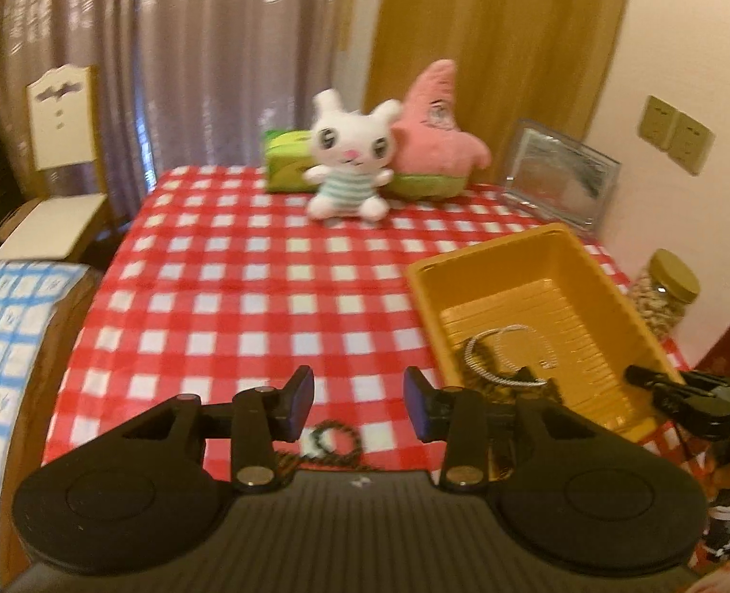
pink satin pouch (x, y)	Not in the image
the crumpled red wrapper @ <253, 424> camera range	No crumpled red wrapper in view
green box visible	True
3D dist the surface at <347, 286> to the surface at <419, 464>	21.8cm
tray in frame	True
